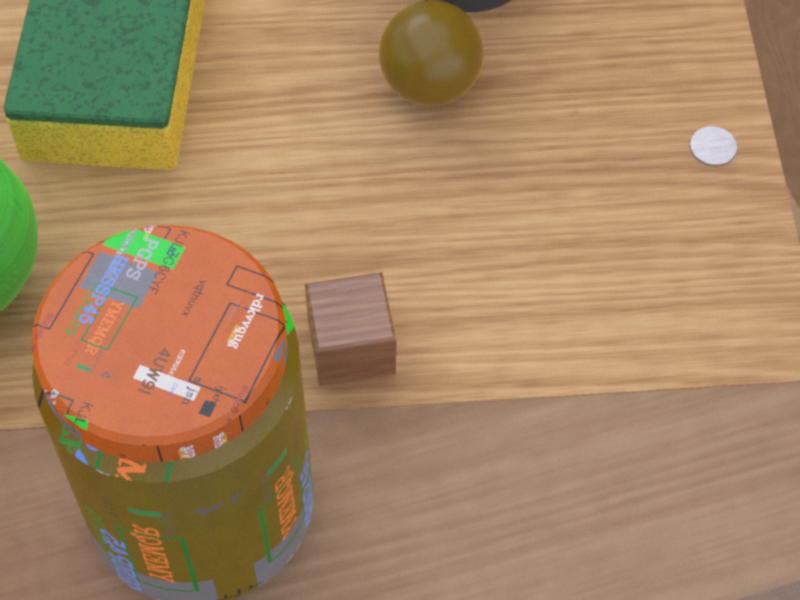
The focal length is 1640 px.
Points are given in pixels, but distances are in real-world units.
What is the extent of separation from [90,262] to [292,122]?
0.202 m

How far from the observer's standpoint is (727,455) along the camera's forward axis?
60.3 centimetres

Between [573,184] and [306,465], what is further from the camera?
[573,184]

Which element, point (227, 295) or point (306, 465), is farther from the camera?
point (306, 465)

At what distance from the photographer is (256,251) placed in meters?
0.645

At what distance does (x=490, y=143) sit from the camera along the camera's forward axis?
67.2 centimetres

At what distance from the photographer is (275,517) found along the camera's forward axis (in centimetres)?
53.4

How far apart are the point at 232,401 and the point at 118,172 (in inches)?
8.77

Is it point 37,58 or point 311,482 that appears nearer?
point 311,482

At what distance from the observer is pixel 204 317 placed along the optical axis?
48.1cm

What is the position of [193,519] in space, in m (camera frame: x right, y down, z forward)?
(-0.063, 0.067, 0.502)

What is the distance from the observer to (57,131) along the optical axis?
2.116ft

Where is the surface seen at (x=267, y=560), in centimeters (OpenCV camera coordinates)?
(-4.5, 8.8, 55.6)

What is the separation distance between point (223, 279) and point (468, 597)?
0.524 feet

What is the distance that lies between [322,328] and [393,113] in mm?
125

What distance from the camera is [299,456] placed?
1.736 ft

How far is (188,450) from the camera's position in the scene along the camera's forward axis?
0.469 m

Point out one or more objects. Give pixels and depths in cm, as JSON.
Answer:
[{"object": "ball", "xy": [431, 53], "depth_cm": 64.8}, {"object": "jar", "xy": [177, 410], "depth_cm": 46.6}]
